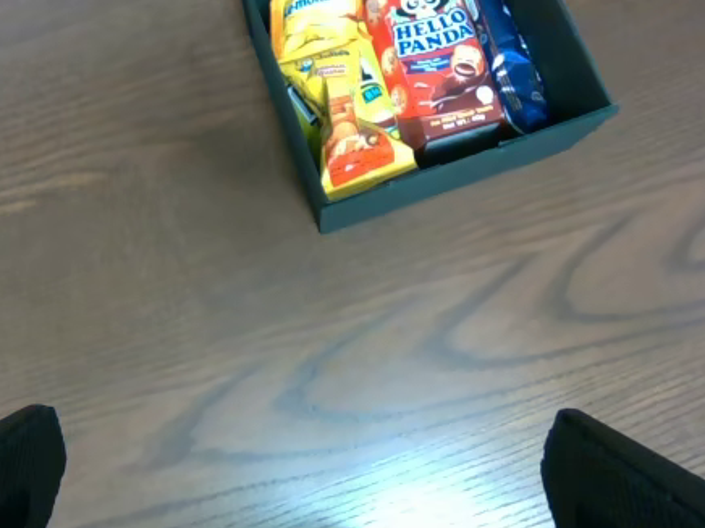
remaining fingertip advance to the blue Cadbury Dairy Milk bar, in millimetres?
329 mm

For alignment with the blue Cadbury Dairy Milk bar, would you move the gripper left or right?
Right

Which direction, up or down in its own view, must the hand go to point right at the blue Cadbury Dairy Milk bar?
Up

